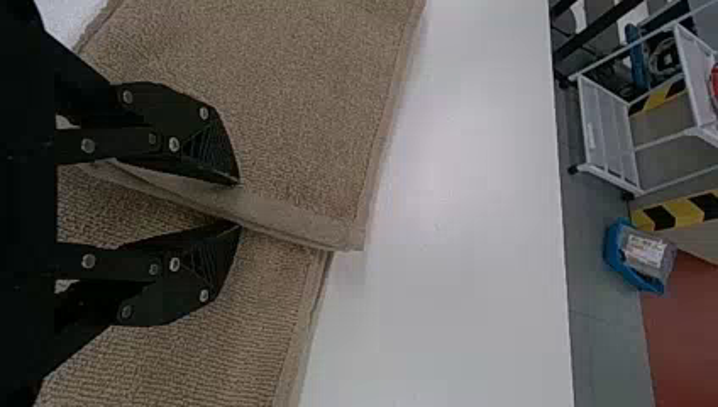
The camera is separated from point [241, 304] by 7.6 in.
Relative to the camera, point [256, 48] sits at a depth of 9.4 in.
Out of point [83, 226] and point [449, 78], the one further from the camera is point [449, 78].
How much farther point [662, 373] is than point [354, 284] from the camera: 53.8 in.
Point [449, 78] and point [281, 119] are 6.6 in apart.
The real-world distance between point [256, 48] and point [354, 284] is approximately 6.5 in.
